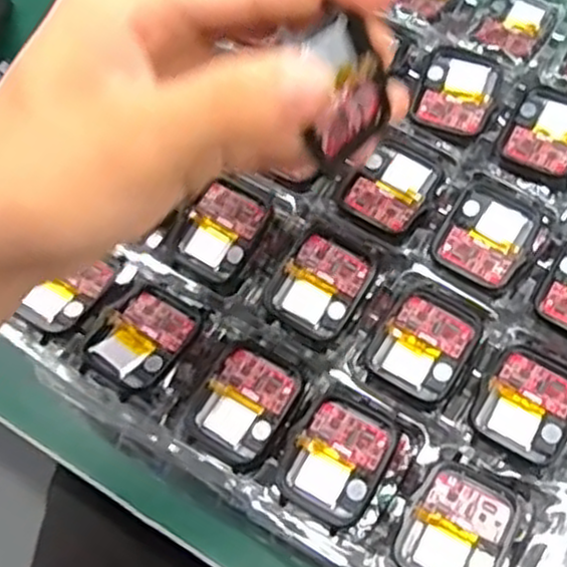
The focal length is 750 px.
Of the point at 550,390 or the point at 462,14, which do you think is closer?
the point at 550,390

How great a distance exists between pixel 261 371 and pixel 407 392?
60 mm

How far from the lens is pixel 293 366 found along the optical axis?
1.013 ft

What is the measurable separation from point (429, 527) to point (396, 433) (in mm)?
36

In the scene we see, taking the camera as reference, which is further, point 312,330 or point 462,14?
point 462,14

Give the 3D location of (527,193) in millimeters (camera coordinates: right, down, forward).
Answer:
(110, -41, 324)

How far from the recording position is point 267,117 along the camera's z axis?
209 millimetres

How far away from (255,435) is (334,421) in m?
0.032

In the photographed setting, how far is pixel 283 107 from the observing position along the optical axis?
0.209m

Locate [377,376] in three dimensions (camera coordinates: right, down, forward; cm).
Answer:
(3.8, 3.7, 29.8)

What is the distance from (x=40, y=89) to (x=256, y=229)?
0.126 m

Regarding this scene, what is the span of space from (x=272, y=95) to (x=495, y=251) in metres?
0.144

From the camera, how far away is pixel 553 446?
0.270 m

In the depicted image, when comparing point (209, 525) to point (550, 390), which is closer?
point (550, 390)

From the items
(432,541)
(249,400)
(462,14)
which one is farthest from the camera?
(462,14)

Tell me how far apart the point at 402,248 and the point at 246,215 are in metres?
0.070

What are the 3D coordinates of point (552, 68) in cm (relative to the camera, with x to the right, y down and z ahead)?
(13.1, -10.5, 34.6)

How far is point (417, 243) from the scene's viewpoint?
31.6cm

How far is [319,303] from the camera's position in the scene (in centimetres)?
31.4

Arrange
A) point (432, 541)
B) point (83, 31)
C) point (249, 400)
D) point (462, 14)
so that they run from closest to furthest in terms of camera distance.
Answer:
point (83, 31) < point (432, 541) < point (249, 400) < point (462, 14)

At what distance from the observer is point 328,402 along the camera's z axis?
292 millimetres

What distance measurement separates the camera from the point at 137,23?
8.79 inches

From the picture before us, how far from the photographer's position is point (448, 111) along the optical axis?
0.338 meters
